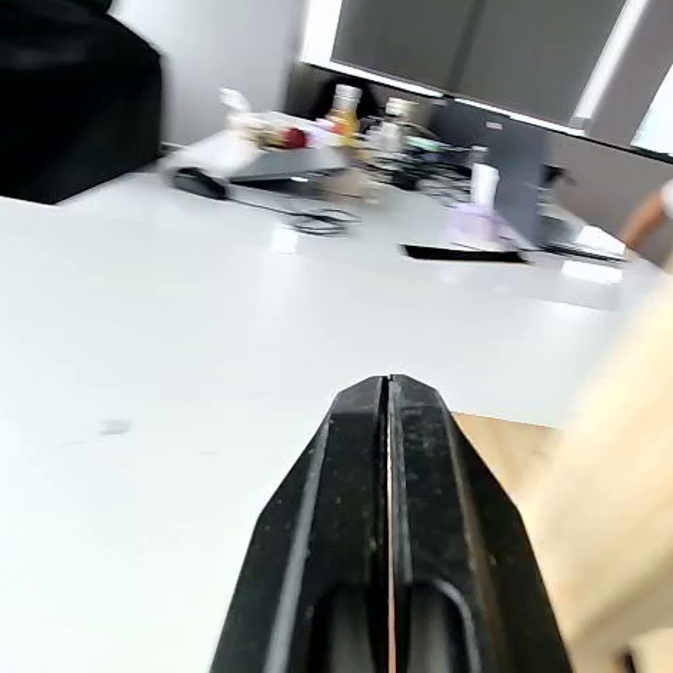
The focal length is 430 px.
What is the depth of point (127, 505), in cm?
23.8
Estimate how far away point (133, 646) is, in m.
0.18
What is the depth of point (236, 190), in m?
0.81
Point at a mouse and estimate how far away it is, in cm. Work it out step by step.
Location: (195, 180)
Edges: (173, 174), (228, 190)
Size in pixels = sqrt((228 - 173)^2 + (190 - 174)^2) = 57 px
Actual size: about 9.1 cm
Depth = focal length * actual size / size in pixels = 430 * 9.1 / 57 = 68.6 cm
